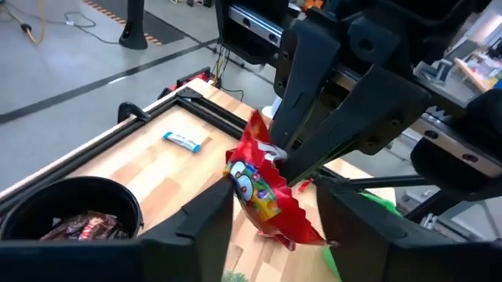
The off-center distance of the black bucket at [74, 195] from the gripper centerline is 27.6 cm left.
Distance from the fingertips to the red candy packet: 1.4 cm.
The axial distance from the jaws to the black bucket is 22.7 cm.
